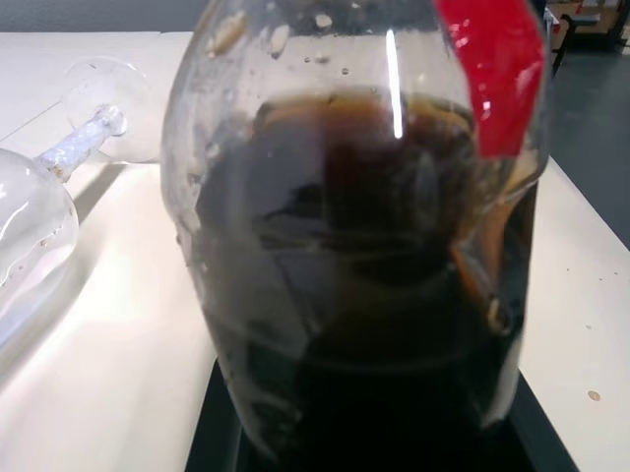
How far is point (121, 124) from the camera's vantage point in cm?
22.3

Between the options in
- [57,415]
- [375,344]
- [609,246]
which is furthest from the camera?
[609,246]

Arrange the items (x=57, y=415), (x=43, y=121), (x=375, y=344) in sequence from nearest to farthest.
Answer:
(x=375, y=344) < (x=57, y=415) < (x=43, y=121)

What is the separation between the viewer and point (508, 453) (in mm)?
59

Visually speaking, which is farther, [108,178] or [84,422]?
[108,178]

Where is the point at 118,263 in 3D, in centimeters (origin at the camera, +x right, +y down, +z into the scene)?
(-9.3, 1.2, 18.2)

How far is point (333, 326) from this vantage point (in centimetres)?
9.9

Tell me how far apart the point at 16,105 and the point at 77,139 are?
22.6cm

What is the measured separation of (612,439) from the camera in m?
0.117

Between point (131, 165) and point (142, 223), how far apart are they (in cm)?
6.8

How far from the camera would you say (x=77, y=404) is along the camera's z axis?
12.8 centimetres

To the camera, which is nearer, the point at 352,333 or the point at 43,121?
the point at 352,333

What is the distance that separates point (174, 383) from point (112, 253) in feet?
0.279

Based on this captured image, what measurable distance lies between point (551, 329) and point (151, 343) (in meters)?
0.157

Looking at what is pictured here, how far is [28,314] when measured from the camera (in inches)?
5.56

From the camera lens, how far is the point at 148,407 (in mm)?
127

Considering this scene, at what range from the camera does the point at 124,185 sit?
0.235 meters

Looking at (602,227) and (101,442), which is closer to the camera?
(101,442)

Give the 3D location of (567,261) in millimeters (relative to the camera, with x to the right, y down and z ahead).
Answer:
(120, 11, 178)

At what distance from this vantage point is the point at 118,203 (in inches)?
8.68

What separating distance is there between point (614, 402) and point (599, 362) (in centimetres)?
1.6

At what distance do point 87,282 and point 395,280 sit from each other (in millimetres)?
144

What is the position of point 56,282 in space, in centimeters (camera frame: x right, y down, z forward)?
(-10.1, 1.8, 14.9)
